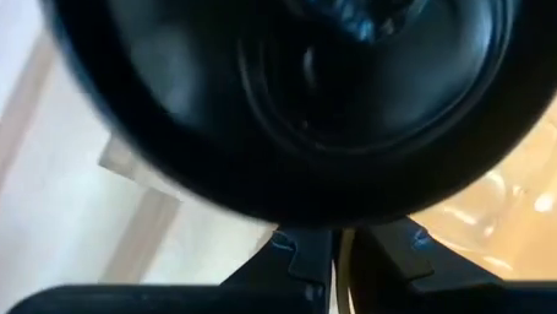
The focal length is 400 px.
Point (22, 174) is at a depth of 187 mm.
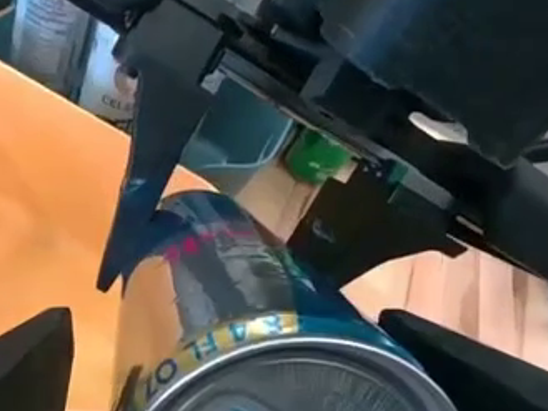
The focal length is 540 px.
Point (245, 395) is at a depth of 67 mm.
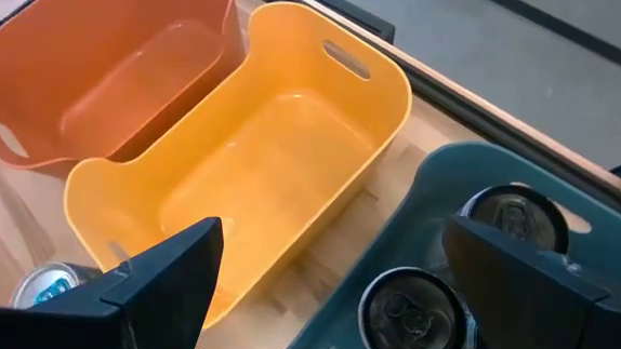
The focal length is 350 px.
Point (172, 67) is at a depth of 462 mm.
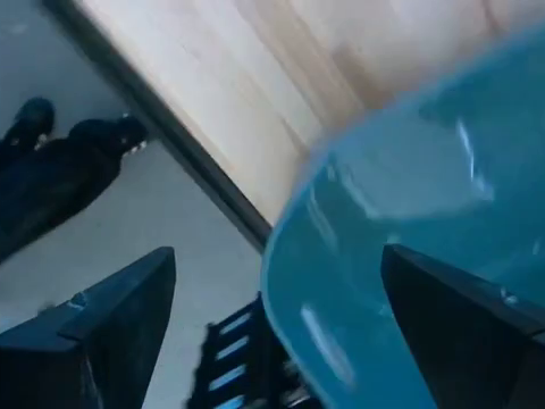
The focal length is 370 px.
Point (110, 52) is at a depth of 219 mm.
